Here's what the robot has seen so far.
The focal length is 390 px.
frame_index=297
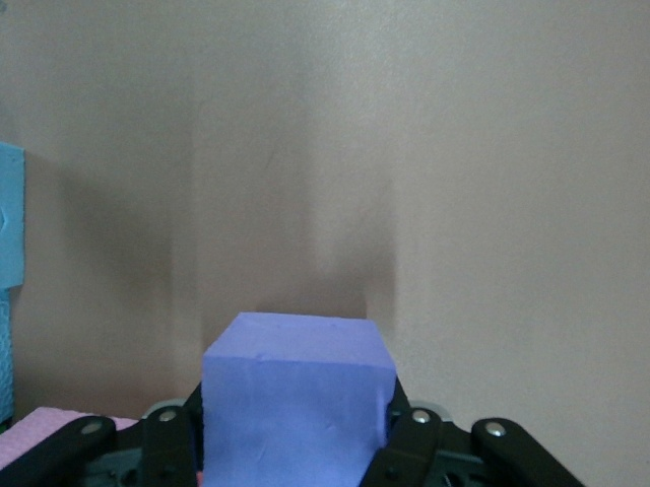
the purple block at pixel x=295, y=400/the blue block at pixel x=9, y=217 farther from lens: the blue block
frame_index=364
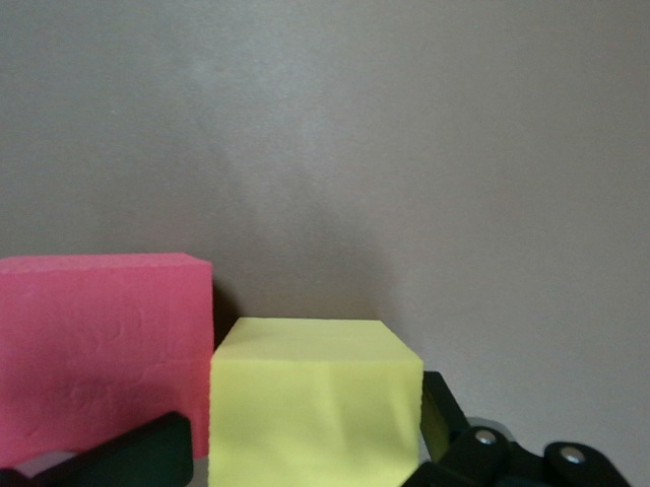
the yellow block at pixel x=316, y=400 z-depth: 115 mm
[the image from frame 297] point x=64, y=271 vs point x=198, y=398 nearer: point x=198, y=398
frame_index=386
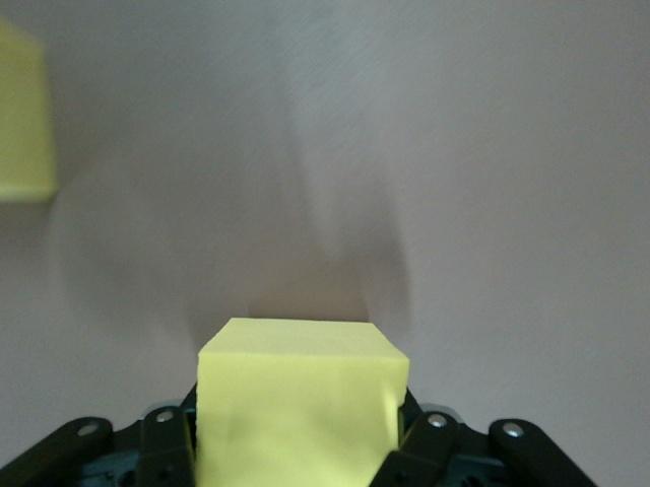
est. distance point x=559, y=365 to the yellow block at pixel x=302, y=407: 138 mm
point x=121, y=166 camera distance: 171 mm
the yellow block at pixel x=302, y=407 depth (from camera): 110 mm
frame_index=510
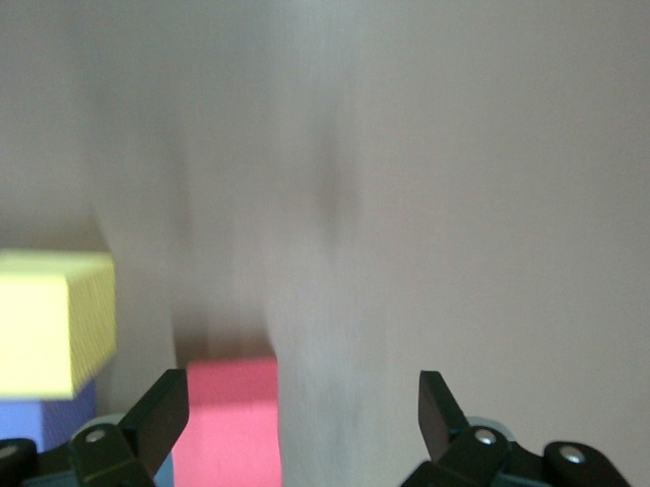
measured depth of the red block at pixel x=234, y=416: 201 mm
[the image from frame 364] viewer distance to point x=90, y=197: 166 mm
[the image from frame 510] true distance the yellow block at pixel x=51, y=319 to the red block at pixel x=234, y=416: 101 mm
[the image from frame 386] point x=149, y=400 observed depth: 177 mm
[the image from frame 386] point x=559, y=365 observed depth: 184 mm
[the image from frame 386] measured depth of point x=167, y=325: 175 mm
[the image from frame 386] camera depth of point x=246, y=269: 175 mm
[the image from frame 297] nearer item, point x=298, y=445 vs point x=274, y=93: point x=298, y=445
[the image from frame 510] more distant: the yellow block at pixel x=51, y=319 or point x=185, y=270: point x=185, y=270
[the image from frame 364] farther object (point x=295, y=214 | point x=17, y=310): point x=295, y=214
